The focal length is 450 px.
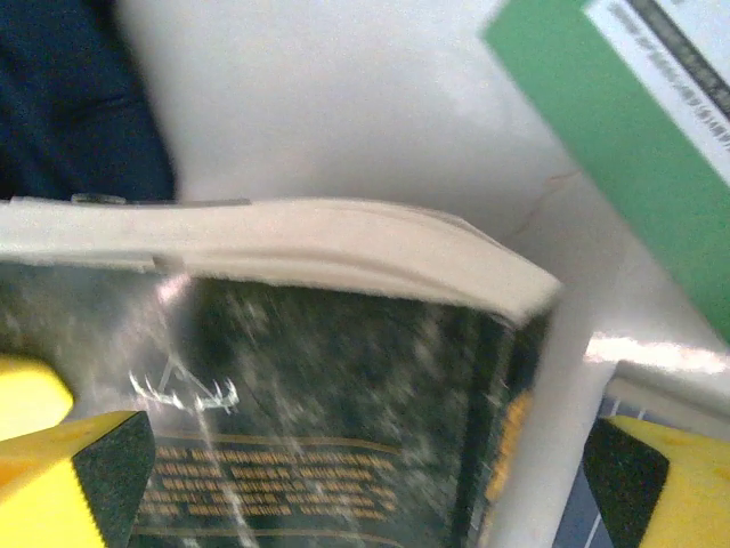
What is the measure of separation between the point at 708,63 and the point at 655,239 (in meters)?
0.032

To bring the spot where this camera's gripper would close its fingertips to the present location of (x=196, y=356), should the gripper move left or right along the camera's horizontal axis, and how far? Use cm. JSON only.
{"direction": "left", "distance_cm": 4.1}

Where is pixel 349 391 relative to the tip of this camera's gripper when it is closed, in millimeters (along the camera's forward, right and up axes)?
(12, -4, 6)

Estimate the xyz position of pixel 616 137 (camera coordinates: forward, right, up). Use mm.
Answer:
(85, 49, 26)

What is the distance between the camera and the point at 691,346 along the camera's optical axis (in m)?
0.101

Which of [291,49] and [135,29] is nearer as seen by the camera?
[291,49]

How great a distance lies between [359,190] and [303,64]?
0.045 metres

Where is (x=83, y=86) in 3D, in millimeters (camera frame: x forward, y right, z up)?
(191, -120, 80)

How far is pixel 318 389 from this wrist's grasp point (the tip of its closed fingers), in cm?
1.8

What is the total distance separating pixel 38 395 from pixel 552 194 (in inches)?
5.37

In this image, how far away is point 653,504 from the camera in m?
0.073

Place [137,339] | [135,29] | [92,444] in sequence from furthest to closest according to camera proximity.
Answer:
[135,29], [137,339], [92,444]

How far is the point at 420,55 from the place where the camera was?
119 mm

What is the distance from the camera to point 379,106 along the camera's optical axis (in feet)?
0.437

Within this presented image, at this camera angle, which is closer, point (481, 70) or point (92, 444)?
point (92, 444)

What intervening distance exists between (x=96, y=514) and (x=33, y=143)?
0.183 meters

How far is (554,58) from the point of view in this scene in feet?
0.288

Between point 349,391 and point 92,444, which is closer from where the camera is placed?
point 92,444

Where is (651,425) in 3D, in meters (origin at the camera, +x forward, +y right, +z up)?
(0.084, 0.055, -0.029)

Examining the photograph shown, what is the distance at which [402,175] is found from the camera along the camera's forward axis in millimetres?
137

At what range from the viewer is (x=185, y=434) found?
0.115 meters

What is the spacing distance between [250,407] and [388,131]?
87 mm

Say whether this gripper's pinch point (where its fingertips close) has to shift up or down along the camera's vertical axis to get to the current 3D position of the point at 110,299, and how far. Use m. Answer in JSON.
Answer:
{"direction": "up", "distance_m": 0.028}

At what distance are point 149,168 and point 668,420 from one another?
22.9 cm

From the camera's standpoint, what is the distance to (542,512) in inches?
5.96

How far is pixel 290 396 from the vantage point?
10.9cm

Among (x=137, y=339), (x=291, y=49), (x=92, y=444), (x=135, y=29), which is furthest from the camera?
(x=135, y=29)
